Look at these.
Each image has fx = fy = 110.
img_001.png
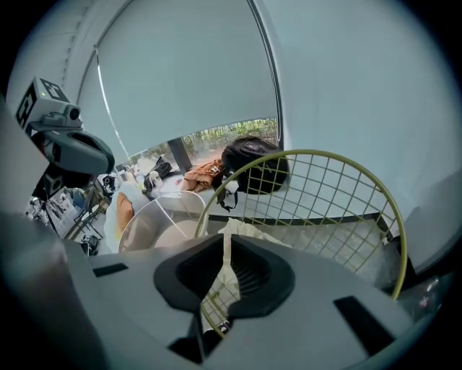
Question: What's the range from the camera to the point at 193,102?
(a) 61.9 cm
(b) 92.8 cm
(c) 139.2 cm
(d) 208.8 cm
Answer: a

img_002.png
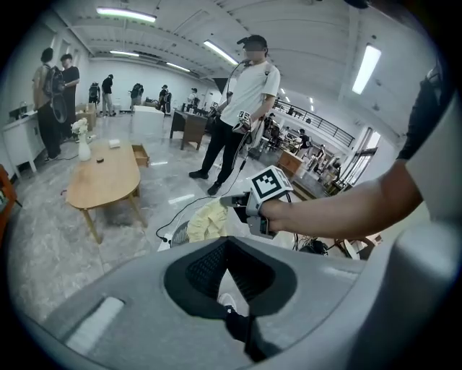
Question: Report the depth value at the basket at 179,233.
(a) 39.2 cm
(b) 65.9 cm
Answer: b

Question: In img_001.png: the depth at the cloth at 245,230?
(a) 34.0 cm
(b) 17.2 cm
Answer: a

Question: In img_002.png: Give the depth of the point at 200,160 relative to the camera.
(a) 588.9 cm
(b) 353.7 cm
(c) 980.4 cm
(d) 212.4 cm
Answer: d

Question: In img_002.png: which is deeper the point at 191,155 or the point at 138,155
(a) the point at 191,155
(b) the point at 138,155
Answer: a

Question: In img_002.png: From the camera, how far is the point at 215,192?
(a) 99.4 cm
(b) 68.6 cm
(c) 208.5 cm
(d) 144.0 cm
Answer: d

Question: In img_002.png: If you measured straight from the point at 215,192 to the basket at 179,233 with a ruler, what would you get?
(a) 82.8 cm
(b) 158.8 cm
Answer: a

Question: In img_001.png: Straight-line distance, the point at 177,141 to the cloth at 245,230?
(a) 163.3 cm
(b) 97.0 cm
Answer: b

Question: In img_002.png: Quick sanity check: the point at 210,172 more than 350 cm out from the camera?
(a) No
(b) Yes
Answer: a

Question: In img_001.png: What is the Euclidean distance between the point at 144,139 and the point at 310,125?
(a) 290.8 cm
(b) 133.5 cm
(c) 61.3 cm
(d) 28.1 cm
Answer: b

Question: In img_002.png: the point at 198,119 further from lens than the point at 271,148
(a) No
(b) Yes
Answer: a

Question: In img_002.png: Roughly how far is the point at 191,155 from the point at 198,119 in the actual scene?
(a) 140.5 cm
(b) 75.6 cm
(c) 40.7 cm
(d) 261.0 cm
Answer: b

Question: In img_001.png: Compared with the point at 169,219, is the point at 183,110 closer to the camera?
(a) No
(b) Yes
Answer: b

